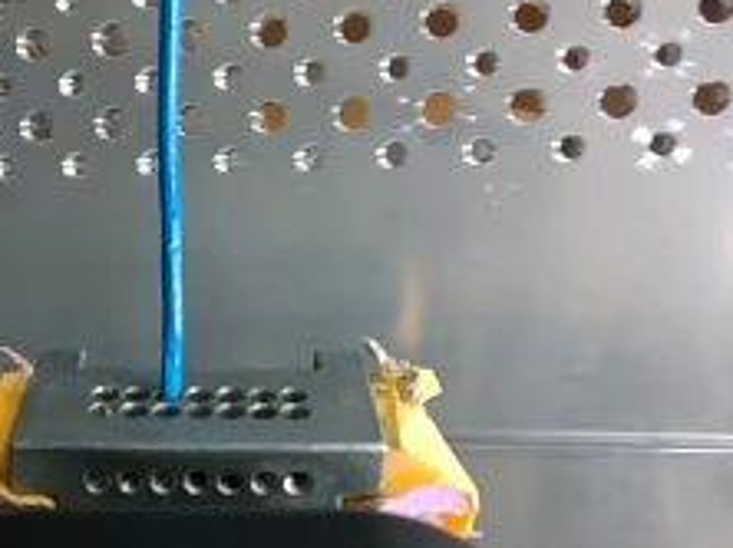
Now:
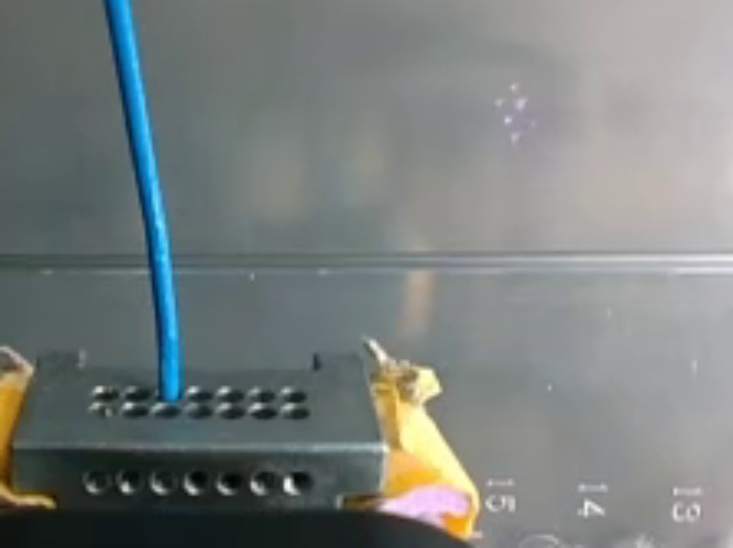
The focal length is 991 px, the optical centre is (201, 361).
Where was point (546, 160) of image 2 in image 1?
[537, 341]
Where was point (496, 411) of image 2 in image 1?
out of view
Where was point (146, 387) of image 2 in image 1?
on the gripper
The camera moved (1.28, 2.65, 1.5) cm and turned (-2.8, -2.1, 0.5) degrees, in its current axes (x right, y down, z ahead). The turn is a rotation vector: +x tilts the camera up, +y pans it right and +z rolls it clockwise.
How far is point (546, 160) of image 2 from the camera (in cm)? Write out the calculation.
In image 1: (537, 341)
Lens distortion: small
With the camera's turn undone = (537, 341) rotated by (2.8, 2.1, -0.5) degrees = (578, 289)
Disparity in y = 289 − 160 = 129 px
Pixels from centre = 289 − 361 = -72 px
Depth = (focal length × move down − pixels from centre × move ahead) / disparity = (991 × 2.65 − (-72) × 1.5) / 129 = (2626.15 − (-108)) / 129 = 2734.15 / 129 = 21.2 cm
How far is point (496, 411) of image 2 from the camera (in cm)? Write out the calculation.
In image 1: out of view, so can't triangulate
Depth ≈ 22.6 cm
